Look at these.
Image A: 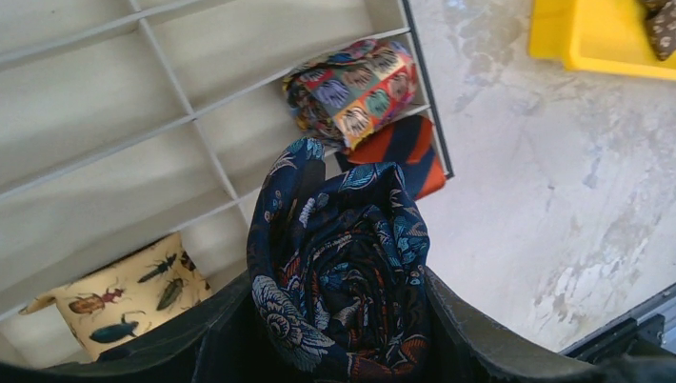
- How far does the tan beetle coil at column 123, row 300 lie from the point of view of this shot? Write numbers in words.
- Nine inches
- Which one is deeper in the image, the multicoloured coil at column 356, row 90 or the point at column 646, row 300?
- The point at column 646, row 300
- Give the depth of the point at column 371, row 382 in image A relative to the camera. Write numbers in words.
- Three inches
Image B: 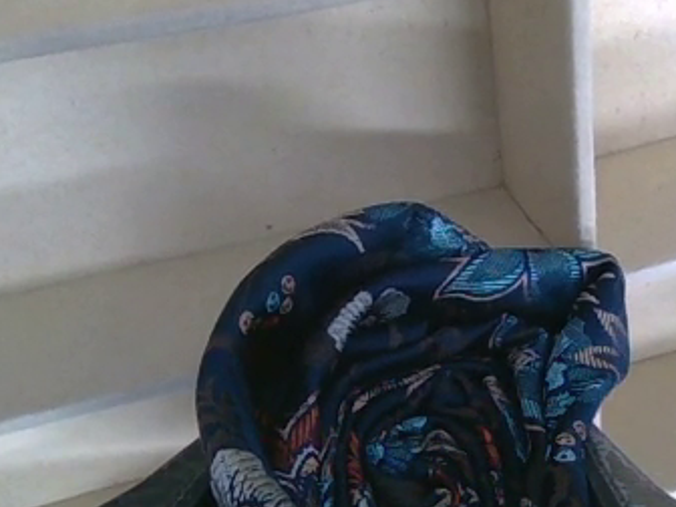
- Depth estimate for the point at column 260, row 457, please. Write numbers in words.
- Four inches
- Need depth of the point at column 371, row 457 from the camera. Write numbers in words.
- Five inches
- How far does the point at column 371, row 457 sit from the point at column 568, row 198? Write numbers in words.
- Two inches
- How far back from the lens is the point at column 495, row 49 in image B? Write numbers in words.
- Seven inches
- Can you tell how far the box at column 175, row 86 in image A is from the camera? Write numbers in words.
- Ten inches
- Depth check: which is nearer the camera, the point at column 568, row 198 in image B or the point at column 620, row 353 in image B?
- The point at column 620, row 353 in image B
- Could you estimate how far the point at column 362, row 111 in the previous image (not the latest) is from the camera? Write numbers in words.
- Ten inches
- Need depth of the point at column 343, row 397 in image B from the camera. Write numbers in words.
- Five inches
